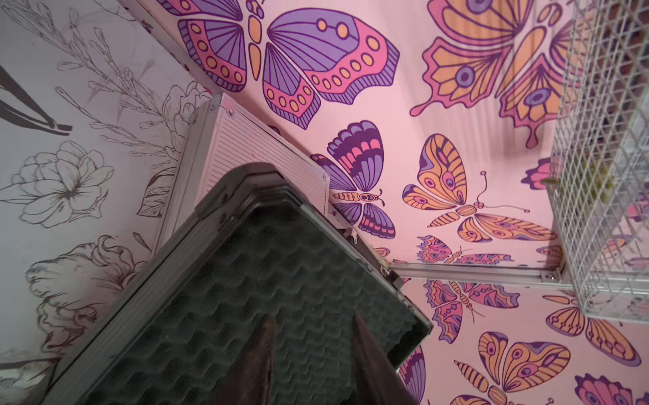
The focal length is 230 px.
The depth at the point at 294,366 is 21.5 cm.
Straight-line distance, the point at 142,30 to the point at 51,38: 7.5 cm.
The distance from the point at 294,366 to the point at 239,84 is 31.7 cm.
From where the picture was taken, the point at 474,197 is about 40.0 cm away.
As the crow flies, the point at 438,270 to the point at 474,197 is 34.3 cm.
Along the camera's viewing axis, the point at 483,144 is 30.7 cm out.
Of the pair the point at 51,38 and the point at 142,30, the one farther out is the point at 142,30.
